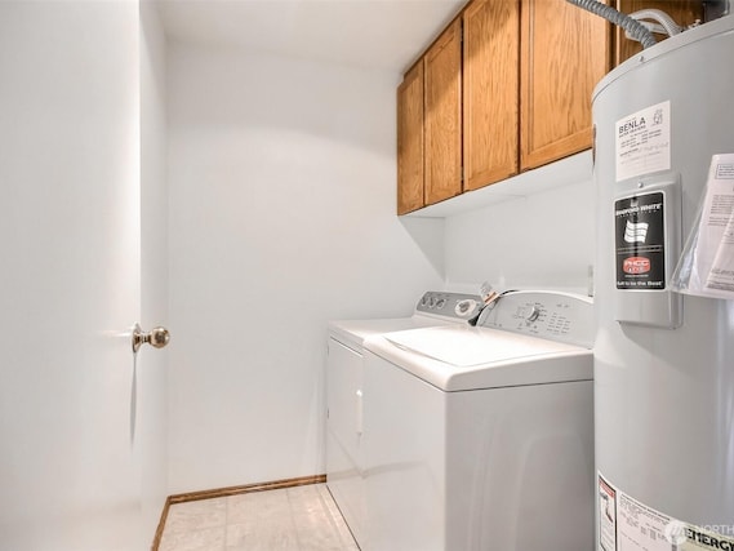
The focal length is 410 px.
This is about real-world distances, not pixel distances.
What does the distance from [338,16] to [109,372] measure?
6.17ft

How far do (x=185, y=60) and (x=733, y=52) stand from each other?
2.38 m

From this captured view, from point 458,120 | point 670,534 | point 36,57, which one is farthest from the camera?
point 458,120

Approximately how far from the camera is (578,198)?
1.65 meters

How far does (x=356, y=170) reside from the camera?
2499 mm

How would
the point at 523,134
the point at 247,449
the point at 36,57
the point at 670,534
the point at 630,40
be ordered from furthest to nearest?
the point at 247,449 > the point at 523,134 > the point at 630,40 > the point at 670,534 > the point at 36,57

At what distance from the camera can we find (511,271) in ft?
6.74

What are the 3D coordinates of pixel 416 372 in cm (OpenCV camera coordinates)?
(14, 27, 116)

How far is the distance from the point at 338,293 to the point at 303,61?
1372 mm

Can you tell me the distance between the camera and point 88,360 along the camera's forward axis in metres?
0.67

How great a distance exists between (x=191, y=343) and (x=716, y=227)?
2252 mm

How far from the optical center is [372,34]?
2.13 meters

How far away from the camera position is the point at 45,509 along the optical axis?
19.2 inches

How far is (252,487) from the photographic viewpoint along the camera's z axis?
2.32 meters

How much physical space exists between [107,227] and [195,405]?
1.70m

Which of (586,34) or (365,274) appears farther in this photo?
(365,274)

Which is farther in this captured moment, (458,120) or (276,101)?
(276,101)

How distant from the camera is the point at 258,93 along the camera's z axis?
2.35 meters

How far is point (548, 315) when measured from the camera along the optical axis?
1.44 m

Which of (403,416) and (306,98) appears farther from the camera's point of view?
(306,98)

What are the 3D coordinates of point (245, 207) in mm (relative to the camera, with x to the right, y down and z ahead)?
(-684, -386, 2337)

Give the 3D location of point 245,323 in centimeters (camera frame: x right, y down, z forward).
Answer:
(-68, 27, 233)

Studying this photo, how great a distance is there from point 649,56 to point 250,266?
203 cm
